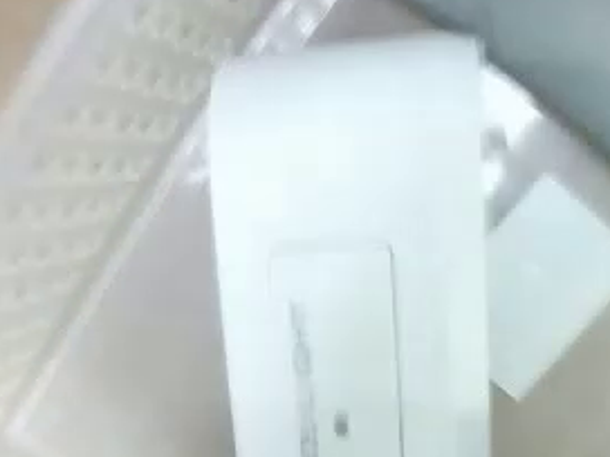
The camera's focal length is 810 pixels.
Q1. Can you see whether the spot at column 463, row 16 or the box at column 355, row 424 is farther from the camera?
A1. spot at column 463, row 16

Q2. From the camera's viewpoint, is the spot at column 537, row 166 closer in than the spot at column 568, row 10? Reply YES or NO.
A2. NO.

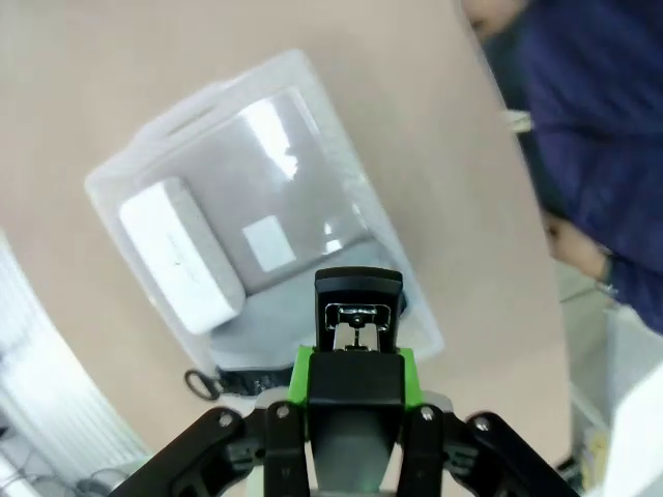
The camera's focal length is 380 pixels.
Q3. Can you see whether the spot at column 51, row 268 or the black stapler at column 357, row 295 is farther from the camera?
A3. spot at column 51, row 268

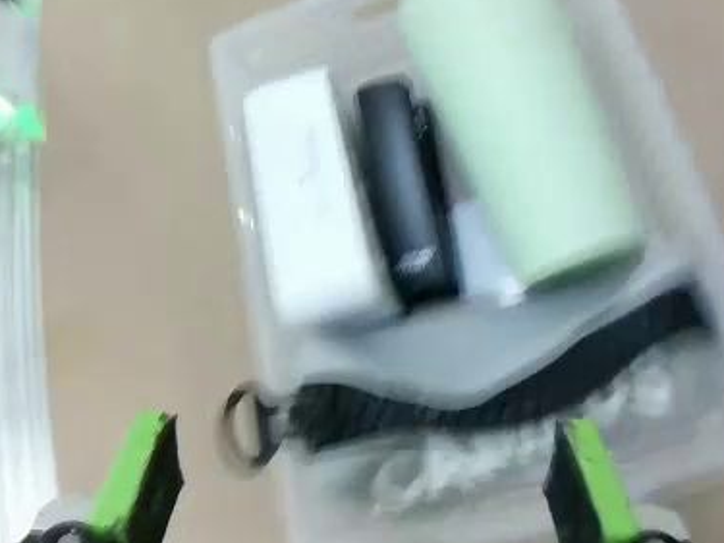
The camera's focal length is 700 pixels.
Q4. Can you see whether the spot at column 211, row 209 or the spot at column 653, row 105 is farther from the camera?
A4. spot at column 211, row 209

